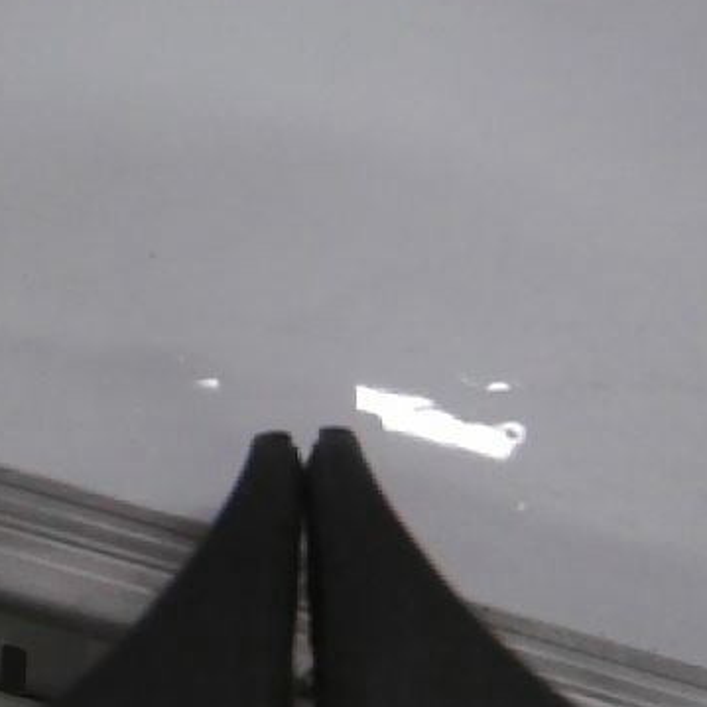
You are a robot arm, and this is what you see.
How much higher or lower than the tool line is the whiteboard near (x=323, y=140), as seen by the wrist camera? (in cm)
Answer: 2.3 cm up
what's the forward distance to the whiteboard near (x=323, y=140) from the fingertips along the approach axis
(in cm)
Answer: around 8.2 cm
